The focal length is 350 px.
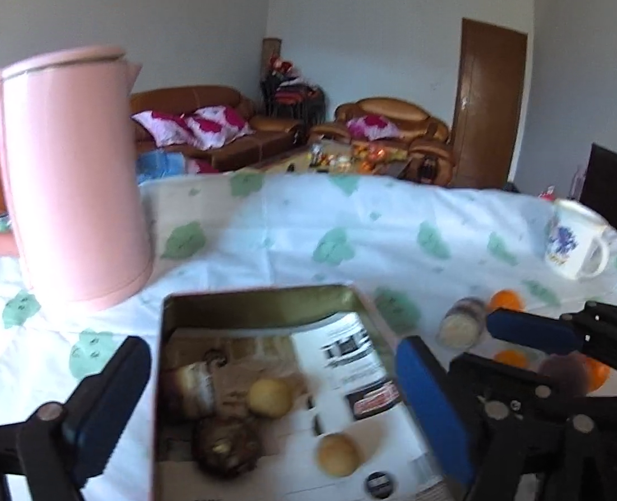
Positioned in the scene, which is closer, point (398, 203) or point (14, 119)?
point (14, 119)

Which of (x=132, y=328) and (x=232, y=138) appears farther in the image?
(x=232, y=138)

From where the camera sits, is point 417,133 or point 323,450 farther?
point 417,133

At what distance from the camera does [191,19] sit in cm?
276.5

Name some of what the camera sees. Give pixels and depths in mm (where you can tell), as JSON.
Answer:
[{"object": "pink-rimmed metal tin", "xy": [259, 299], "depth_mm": 257}, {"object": "leaf-print tablecloth", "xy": [282, 229], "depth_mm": 414}, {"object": "pink kettle", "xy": [74, 179], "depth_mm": 222}, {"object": "white flowered mug", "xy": [576, 243]}]

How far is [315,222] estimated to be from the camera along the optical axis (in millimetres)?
429

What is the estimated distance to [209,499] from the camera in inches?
5.68

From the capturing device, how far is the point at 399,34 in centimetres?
355.4

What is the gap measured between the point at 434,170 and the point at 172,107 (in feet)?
8.189

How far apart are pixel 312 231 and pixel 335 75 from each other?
14.010 feet

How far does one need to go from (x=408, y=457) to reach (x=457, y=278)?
25.0 centimetres

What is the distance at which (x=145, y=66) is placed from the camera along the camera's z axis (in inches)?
97.04

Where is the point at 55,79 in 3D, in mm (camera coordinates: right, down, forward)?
(-183, -128, 177)

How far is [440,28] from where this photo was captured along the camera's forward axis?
11.021ft

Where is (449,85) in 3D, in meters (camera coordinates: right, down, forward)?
(1.789, -2.011, 3.637)

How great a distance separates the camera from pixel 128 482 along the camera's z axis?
0.468ft

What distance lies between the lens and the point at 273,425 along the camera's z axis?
0.646 feet

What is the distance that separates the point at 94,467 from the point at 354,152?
2.304 m
